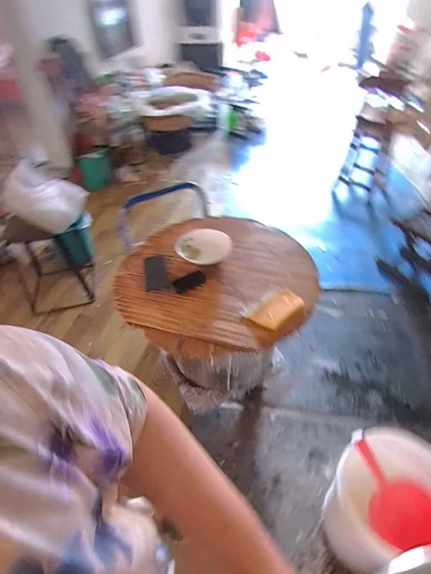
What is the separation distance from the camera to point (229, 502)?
0.35 m

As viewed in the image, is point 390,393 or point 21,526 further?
point 390,393

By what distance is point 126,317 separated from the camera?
3.305 ft

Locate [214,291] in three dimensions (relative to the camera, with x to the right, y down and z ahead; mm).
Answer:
(-5, 15, 1048)

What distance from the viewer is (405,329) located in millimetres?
1697

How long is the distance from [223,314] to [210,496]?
66.1 cm

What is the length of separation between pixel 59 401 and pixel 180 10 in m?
2.53

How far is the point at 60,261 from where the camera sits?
2.44 metres

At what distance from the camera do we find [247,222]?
4.238ft

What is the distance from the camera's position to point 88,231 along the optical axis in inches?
93.37

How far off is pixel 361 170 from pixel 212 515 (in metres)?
2.38

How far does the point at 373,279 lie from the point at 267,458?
3.744ft

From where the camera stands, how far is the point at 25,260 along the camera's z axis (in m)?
2.38

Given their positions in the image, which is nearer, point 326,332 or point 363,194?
point 326,332

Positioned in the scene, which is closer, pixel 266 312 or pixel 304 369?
pixel 266 312

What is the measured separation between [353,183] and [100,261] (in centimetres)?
176.5

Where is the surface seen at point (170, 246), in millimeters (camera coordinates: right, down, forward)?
(-169, -153, 1266)

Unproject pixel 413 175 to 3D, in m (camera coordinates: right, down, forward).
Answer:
(1.280, -0.725, 2.183)

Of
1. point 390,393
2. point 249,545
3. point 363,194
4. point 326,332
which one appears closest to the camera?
point 249,545

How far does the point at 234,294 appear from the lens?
1.04m

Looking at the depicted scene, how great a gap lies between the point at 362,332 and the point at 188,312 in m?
1.06

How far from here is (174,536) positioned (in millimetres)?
337

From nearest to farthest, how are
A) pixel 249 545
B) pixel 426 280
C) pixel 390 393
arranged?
1. pixel 249 545
2. pixel 390 393
3. pixel 426 280
